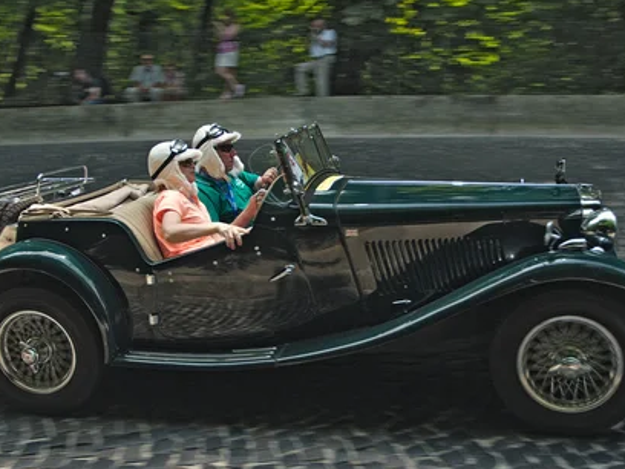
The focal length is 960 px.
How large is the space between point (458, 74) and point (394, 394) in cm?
1485

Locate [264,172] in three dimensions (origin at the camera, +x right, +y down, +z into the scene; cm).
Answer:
(-31, -40, 622)

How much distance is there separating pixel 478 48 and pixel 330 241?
1538 cm

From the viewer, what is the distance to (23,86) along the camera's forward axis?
66.8 feet

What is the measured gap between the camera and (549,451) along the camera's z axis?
4569mm

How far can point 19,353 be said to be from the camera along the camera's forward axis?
5.31 m

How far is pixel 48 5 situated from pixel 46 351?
18388 mm

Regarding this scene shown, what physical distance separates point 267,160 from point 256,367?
1663 millimetres

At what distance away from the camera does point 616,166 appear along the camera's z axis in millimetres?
13433

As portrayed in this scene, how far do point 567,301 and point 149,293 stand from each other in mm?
2191

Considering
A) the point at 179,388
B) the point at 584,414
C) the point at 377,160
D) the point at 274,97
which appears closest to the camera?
the point at 584,414

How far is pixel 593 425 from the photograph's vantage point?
15.3ft

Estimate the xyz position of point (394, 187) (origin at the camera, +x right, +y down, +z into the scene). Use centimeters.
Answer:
(47, -27, 547)

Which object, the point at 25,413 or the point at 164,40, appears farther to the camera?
the point at 164,40

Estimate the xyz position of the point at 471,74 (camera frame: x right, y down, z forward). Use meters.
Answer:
(3.18, -3.21, 19.31)

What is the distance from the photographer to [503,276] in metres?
4.70

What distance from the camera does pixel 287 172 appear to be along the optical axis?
5.15 m

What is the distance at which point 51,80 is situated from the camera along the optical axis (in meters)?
20.5

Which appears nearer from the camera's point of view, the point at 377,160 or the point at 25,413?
the point at 25,413

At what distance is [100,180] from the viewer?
1324 centimetres

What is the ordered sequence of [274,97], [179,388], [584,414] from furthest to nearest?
1. [274,97]
2. [179,388]
3. [584,414]

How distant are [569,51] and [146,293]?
15581 millimetres

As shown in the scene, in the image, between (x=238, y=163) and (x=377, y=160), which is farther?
(x=377, y=160)
